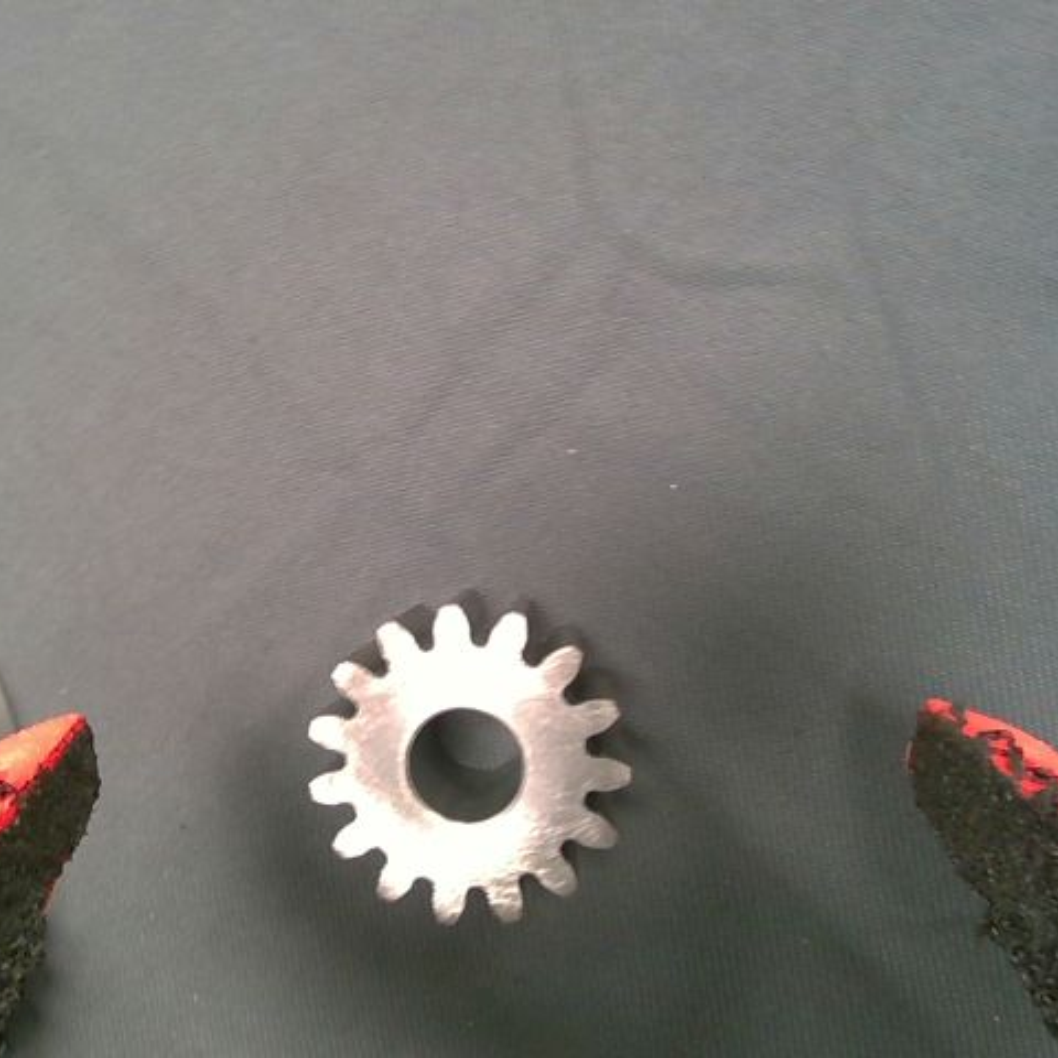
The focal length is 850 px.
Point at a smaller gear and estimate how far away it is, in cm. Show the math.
Position in the image: (373, 776)
Opposite edges: (379, 854), (580, 653)
Span in the image = sqrt((580 - 379)^2 + (854 - 653)^2) = 284 px
Real span: about 3.8 cm
Depth = focal length * real span / span in the image = 850 * 3.8 / 284 = 11.4 cm
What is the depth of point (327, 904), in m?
0.138
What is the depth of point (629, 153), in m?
0.127
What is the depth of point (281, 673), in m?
0.138
